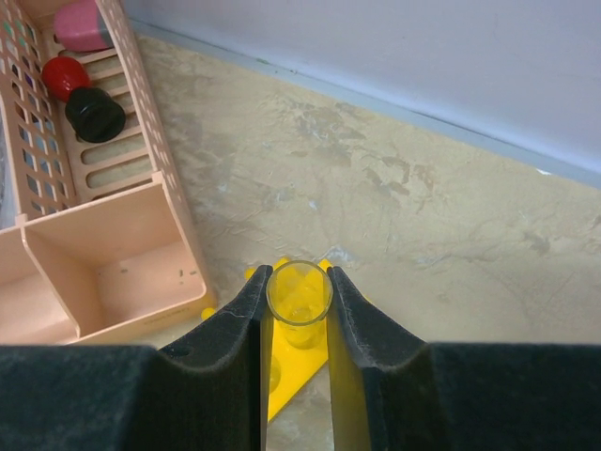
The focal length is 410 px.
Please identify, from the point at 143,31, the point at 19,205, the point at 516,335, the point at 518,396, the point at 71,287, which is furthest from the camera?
the point at 143,31

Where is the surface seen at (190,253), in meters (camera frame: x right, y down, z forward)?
(-0.069, 0.017, 0.256)

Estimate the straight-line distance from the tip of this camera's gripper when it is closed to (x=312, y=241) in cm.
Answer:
17.4

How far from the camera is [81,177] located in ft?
1.100

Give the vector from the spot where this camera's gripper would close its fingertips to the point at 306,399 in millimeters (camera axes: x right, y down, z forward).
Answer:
(4, 102, 129)

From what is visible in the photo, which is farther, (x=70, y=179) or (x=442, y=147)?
(x=442, y=147)

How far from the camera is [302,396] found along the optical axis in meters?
0.280

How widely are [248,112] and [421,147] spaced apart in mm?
157

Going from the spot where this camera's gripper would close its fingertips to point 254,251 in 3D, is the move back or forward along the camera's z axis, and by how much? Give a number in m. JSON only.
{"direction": "forward", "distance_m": 0.170}

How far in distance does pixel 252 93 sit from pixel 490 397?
1.234 feet

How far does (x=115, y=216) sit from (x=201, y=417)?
228 mm

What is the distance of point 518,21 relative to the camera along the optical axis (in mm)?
277

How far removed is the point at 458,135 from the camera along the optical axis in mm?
363

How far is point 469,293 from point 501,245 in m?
0.051

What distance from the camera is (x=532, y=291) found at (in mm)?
310

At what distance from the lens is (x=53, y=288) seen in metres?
0.239

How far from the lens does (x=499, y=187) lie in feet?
1.127

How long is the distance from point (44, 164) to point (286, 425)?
0.827ft

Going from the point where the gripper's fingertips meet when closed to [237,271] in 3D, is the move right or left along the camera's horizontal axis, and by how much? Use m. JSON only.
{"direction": "left", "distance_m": 0.048}

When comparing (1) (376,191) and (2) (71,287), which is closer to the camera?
(2) (71,287)

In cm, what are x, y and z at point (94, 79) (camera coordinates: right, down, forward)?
(-18.8, -13.3, 37.3)

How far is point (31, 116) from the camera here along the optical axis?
0.980 ft

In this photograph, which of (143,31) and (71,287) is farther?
(143,31)

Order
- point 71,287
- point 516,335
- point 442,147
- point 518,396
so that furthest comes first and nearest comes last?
point 442,147, point 516,335, point 71,287, point 518,396

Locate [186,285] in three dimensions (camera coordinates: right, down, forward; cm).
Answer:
(-8.5, 4.4, 30.4)

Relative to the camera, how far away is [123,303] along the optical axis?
299 millimetres

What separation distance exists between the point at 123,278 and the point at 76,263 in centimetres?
3.7
